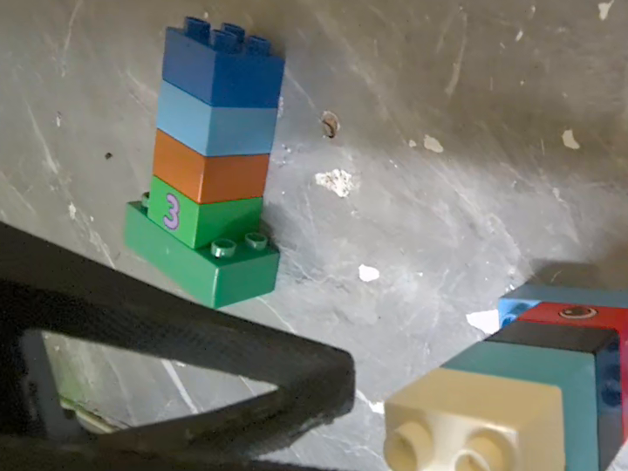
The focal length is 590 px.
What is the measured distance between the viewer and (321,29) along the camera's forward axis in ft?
0.805

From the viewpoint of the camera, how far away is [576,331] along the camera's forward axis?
14.1cm

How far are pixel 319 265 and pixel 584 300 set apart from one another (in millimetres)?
126

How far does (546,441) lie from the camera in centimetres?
10.5

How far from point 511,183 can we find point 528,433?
11.2 cm

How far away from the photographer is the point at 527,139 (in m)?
0.189

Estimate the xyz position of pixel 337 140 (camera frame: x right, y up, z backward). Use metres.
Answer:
(0.012, 0.036, -0.247)

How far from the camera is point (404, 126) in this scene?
8.81 inches

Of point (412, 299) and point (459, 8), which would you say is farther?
point (412, 299)

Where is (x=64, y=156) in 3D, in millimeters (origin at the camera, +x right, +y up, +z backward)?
(-132, 41, -393)

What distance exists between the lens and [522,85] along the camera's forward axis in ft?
0.616

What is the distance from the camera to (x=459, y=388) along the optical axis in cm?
11.7

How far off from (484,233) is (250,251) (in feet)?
0.363

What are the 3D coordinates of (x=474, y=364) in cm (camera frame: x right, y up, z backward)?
(3.6, -2.7, -12.9)

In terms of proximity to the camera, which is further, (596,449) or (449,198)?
(449,198)

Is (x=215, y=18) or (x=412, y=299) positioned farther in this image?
(x=215, y=18)

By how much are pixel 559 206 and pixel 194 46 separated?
5.87 inches

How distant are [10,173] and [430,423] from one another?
0.391 meters

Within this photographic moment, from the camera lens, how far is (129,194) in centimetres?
35.5

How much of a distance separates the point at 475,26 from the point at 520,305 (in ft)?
0.298

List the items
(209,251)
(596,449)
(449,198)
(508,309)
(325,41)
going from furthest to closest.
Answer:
1. (209,251)
2. (325,41)
3. (449,198)
4. (508,309)
5. (596,449)

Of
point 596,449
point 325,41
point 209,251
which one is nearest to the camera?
point 596,449

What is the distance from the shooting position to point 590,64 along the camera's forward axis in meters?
0.170
